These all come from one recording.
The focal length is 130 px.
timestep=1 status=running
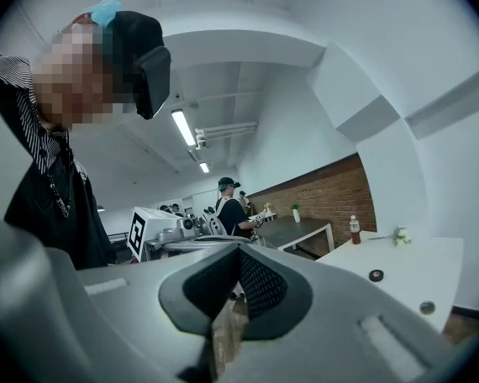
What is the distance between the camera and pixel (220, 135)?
about 2.37 m
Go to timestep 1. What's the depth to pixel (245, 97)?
about 1.82 m
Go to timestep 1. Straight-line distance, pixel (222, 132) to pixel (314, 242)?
about 2.45 m
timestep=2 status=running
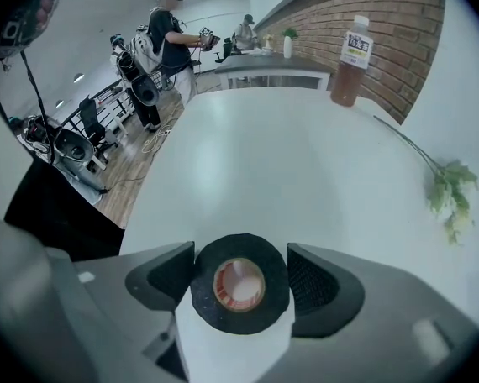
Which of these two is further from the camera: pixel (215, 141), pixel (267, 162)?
pixel (215, 141)
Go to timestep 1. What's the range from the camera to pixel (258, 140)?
about 2.36 m
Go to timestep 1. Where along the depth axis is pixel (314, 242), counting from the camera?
about 1.67 m
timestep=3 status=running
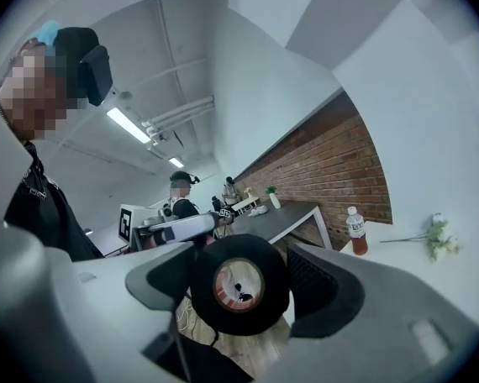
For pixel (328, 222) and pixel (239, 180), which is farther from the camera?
pixel (239, 180)
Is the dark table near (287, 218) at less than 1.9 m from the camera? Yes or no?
yes
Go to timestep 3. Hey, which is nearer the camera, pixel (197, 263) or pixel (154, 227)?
pixel (197, 263)
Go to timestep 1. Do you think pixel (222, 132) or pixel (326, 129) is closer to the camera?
pixel (326, 129)
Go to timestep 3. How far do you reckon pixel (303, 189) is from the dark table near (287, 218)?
about 0.28 m
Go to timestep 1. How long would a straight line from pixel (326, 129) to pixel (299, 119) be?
about 0.39 m
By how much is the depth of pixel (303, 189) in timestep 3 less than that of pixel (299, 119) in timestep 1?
0.20 m
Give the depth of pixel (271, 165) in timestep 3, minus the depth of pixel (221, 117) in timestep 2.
1.02 m
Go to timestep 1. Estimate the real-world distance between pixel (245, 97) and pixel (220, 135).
about 0.85 m
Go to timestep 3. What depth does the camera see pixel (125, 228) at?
about 0.20 m
